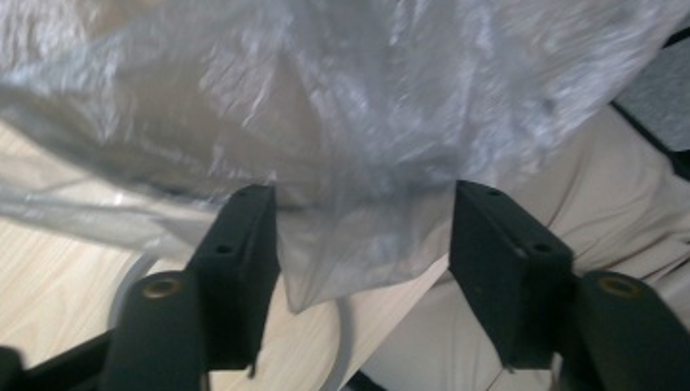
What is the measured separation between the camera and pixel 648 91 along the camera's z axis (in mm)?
1008

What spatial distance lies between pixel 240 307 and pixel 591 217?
459 millimetres

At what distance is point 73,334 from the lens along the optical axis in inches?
13.92

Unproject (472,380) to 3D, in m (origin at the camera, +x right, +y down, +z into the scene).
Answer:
(0.130, 0.189, 0.433)

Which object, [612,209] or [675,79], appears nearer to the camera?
[612,209]

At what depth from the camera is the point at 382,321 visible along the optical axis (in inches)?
15.05

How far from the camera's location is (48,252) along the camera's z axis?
342 millimetres

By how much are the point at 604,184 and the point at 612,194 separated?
0.039ft

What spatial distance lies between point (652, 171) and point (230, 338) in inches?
19.65

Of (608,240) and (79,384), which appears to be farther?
(608,240)

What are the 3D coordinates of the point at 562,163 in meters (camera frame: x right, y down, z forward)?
(0.226, -0.033, 0.441)

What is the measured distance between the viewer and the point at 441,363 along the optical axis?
1.427 ft

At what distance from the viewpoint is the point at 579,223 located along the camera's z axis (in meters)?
0.447

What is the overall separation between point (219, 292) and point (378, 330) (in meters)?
0.331

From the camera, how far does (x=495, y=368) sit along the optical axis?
43.4cm

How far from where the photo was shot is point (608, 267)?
1.454 feet

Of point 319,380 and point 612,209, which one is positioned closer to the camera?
point 319,380
